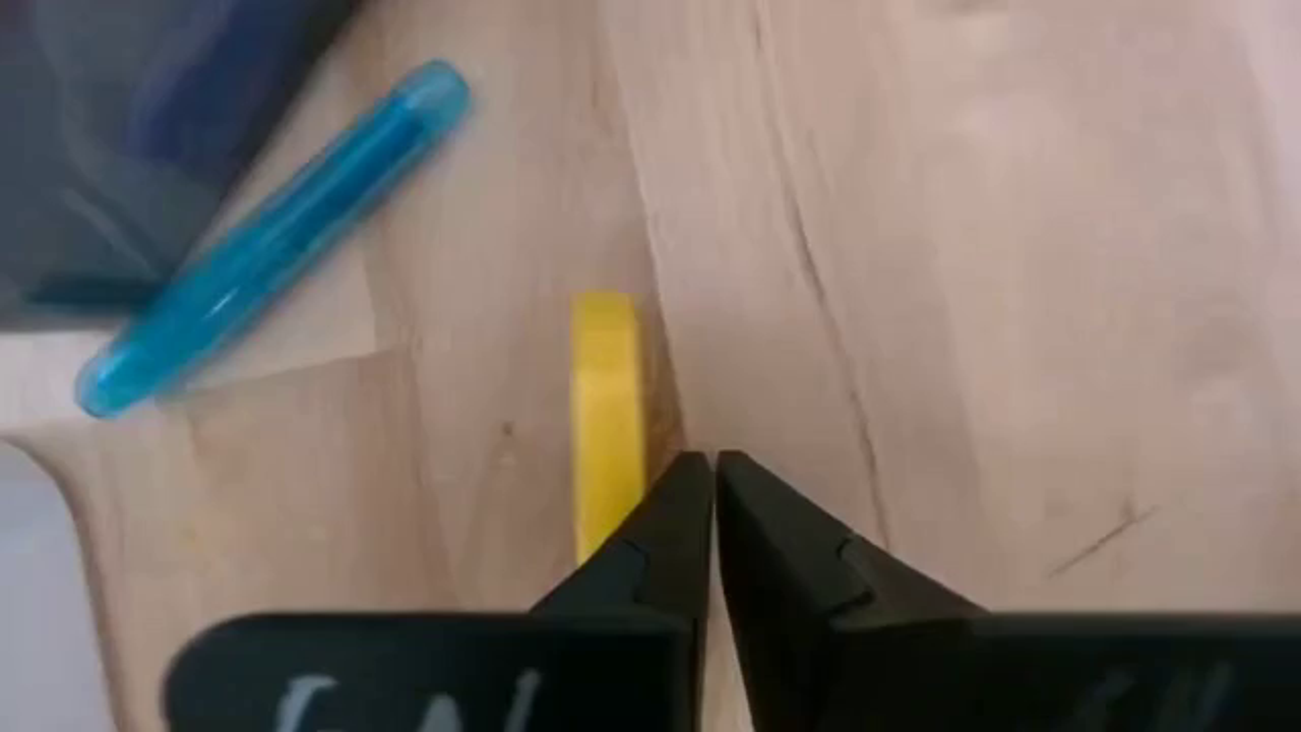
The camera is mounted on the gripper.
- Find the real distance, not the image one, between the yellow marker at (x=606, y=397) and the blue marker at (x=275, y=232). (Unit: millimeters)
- 69 mm
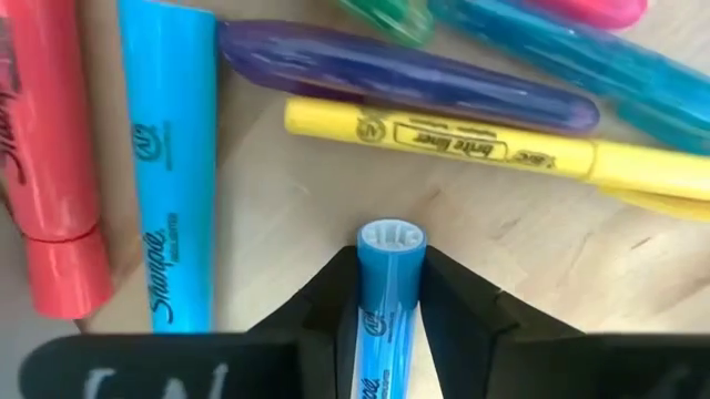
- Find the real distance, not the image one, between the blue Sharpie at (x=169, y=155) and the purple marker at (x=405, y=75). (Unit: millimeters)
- 55 mm
